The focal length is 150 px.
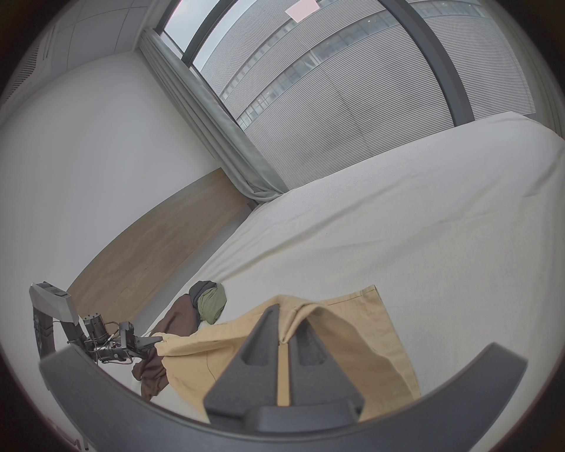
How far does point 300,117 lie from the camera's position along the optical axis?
87.4 centimetres

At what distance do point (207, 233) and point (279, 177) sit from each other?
68.9 cm

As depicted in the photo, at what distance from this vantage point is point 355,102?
2.249 ft

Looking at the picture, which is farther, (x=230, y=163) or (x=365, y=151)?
(x=230, y=163)

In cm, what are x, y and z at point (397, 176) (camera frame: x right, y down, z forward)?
(38.1, -16.6, 40.9)

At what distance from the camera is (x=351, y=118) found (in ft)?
2.467

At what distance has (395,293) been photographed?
0.176 meters

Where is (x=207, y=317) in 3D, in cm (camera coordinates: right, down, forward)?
(-20.9, 25.8, 36.7)

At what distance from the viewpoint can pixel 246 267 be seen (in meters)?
0.521

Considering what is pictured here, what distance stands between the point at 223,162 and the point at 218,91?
627mm

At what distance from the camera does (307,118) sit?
2.831ft

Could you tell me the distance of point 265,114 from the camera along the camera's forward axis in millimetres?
943

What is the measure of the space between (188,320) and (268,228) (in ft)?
1.617

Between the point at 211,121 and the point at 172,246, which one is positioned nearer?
the point at 172,246

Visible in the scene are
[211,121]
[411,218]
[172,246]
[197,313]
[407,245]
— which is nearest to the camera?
[407,245]

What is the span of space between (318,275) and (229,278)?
0.358 meters

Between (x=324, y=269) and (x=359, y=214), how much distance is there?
187 mm

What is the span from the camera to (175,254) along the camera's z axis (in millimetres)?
816

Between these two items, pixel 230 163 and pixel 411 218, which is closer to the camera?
pixel 411 218

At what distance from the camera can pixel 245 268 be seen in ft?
1.699

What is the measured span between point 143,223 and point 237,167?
77.0 cm

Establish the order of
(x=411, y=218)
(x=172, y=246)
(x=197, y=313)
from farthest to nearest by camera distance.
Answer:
(x=172, y=246) → (x=197, y=313) → (x=411, y=218)

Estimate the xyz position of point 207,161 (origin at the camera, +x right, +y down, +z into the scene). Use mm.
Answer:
(-630, -550, 1152)
